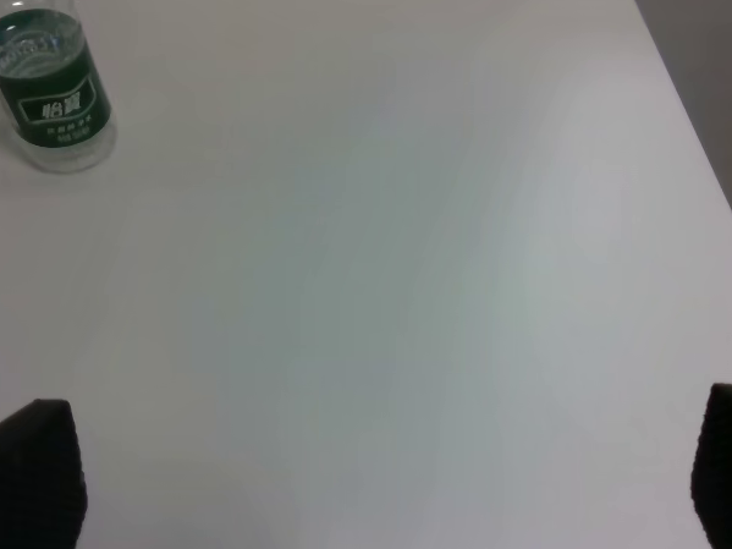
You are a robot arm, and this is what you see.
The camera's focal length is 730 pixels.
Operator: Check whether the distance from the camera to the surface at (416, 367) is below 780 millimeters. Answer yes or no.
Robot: yes
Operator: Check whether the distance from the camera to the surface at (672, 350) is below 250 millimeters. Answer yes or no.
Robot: no
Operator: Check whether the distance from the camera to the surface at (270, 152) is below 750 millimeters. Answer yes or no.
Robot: yes
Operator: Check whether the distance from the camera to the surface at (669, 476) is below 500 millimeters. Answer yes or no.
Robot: yes
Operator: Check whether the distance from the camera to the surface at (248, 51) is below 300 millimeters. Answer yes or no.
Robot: no
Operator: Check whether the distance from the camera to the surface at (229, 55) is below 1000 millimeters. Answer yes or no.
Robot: yes
